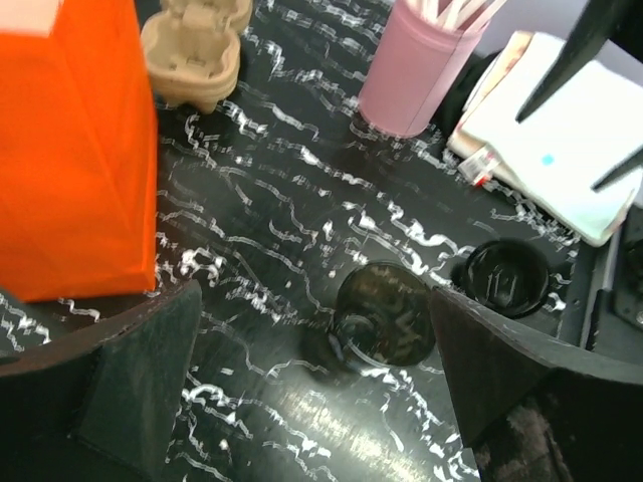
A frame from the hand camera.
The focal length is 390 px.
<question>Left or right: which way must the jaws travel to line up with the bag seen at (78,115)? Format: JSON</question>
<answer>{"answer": "left"}</answer>
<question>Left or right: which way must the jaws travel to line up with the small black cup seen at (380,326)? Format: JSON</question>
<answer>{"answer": "right"}</answer>
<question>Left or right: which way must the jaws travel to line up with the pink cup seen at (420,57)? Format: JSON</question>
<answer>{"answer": "right"}</answer>
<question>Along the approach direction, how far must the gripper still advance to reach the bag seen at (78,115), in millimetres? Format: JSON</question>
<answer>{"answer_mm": 74}</answer>
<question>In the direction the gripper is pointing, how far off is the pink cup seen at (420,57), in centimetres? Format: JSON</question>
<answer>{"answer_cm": 35.4}</answer>
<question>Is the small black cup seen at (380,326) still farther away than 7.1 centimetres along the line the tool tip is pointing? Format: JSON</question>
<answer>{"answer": true}</answer>
